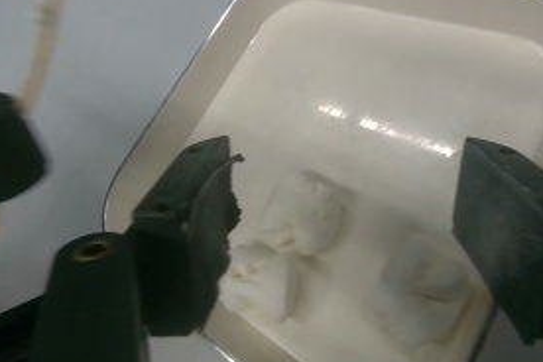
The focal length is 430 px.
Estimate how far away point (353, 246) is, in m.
0.15
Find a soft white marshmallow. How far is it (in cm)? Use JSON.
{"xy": [258, 284], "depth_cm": 14.1}
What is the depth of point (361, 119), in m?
0.17
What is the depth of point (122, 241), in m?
0.07
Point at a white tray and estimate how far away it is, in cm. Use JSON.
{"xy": [362, 63], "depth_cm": 17.7}
